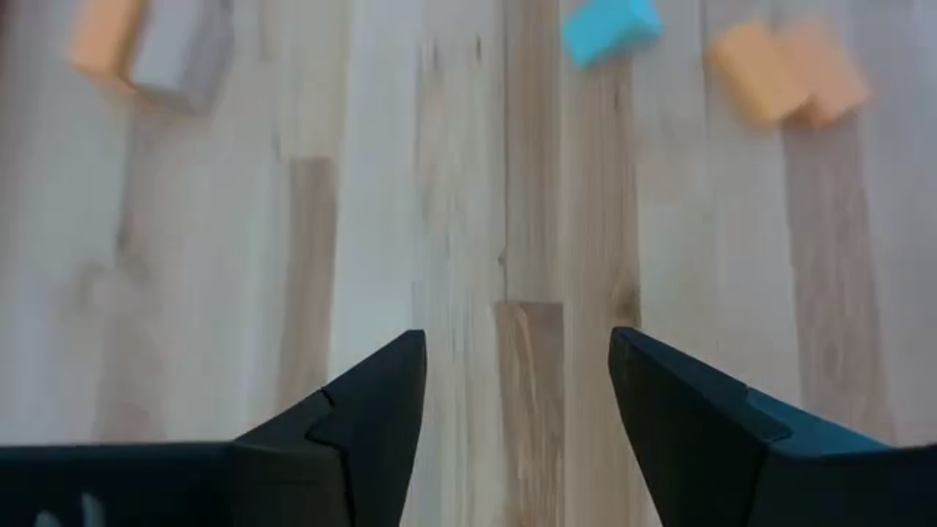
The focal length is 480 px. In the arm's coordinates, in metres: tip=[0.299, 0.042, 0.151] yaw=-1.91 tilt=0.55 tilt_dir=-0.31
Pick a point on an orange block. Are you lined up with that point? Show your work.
Orange block: pixel (769, 92)
Where the gripper would land: (498, 359)
Offset right in the picture: about 0.157 m
Offset up in the picture: about 0.150 m
Picture right, in the arm's axes = (cos(yaw), sin(yaw)) = (cos(-1.91), sin(-1.91)) = (-0.333, -0.943)
Picture up, in the arm's axes = (-sin(yaw), cos(yaw)) = (0.943, -0.333)
Move = offset right * picture right + offset up * picture up = 0.157 * (-0.333, -0.943) + 0.150 * (0.943, -0.333) = (0.089, -0.198) m
Goal = tip + move = (0.299, 0.042) + (0.089, -0.198) = (0.388, -0.156) m
Length of the move = sqrt(0.089^2 + (-0.198)^2) = 0.217 m
Lined up (within 0.02 m)? 0.217 >= 0.02, so no
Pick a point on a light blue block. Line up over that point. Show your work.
Light blue block: pixel (612, 27)
Where the gripper would land: (498, 359)
Offset right in the picture: about 0.069 m
Offset up in the picture: about 0.187 m
Picture right, in the arm's axes = (cos(yaw), sin(yaw)) = (cos(-1.91), sin(-1.91)) = (-0.333, -0.943)
Picture up, in the arm's axes = (-sin(yaw), cos(yaw)) = (0.943, -0.333)
Move = offset right * picture right + offset up * picture up = 0.069 * (-0.333, -0.943) + 0.187 * (0.943, -0.333) = (0.153, -0.127) m
Goal = tip + move = (0.299, 0.042) + (0.153, -0.127) = (0.452, -0.085) m
Length of the move = sqrt(0.153^2 + (-0.127)^2) = 0.199 m
Lined up before the move (within 0.02 m)? 0.199 >= 0.02, so no
